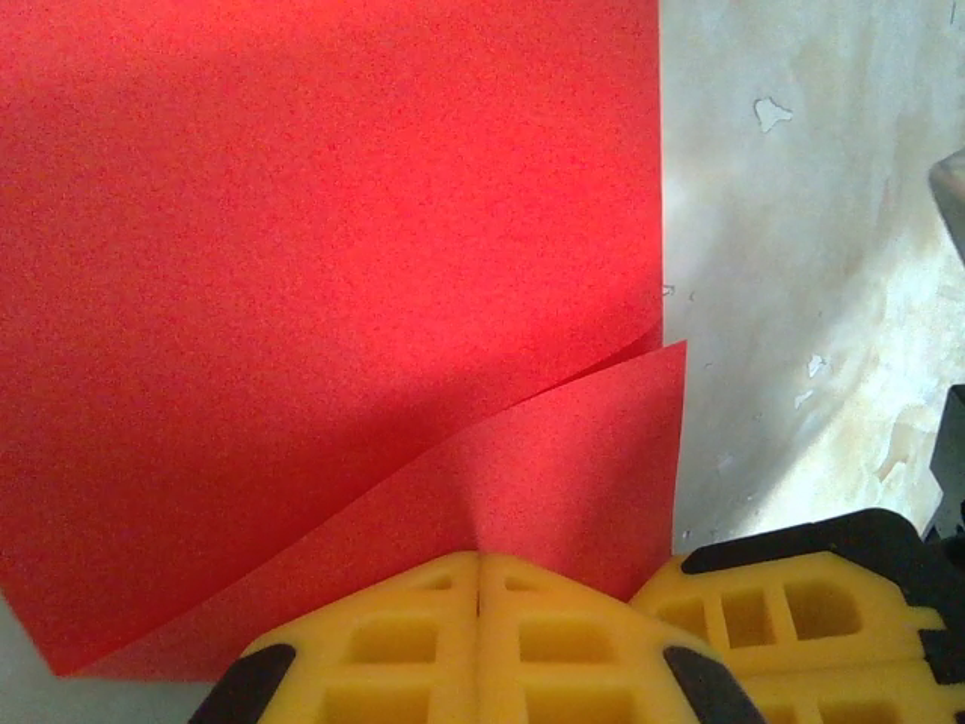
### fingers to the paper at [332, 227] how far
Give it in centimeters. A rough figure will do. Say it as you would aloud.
Six centimetres

